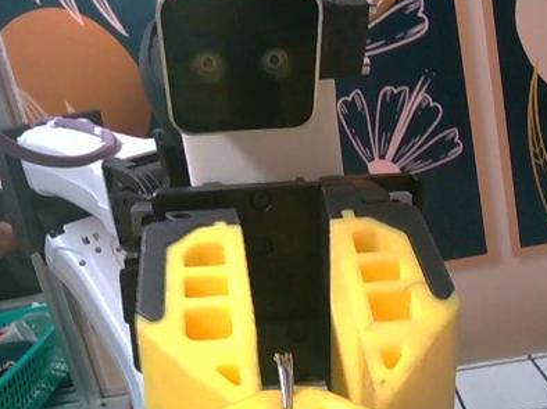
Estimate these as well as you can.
Question: What's the depth to pixel (518, 57) (mm)?
Answer: 661 millimeters

Question: Between pixel (518, 57) and pixel (392, 40), what's the distance (mm)?
Answer: 154 millimeters

Question: Along the viewing direction, how far away is pixel (428, 139) (mm)?
Answer: 689 millimeters

Question: How far does pixel (86, 75) lie from the point of view of this shot (mm)?
Answer: 709 millimeters

Question: Measure how far pixel (7, 362) and pixel (428, 139) are from each other. (in mm)
Answer: 669 millimeters

